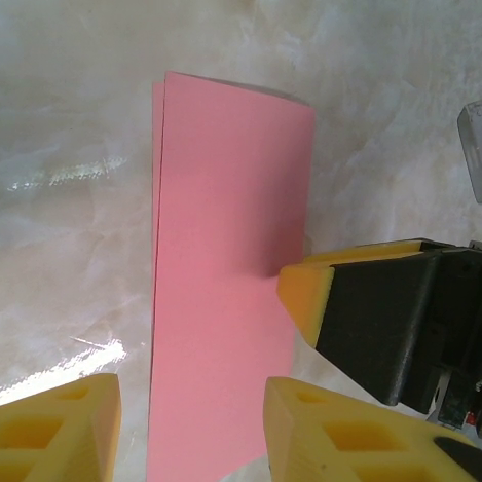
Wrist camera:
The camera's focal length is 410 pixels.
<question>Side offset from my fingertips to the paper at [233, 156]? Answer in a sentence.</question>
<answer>I need to move sideways to line up with the paper at [233, 156], and the move is 0.018 m right.</answer>
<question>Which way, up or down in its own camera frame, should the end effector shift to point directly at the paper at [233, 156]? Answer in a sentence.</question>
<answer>In this camera frame, the fingers aim at the paper at [233, 156] once they move up.</answer>
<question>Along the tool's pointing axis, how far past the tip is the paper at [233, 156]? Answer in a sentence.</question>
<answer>The along-axis distance from the fingertips to the paper at [233, 156] works out to 0.115 m.</answer>
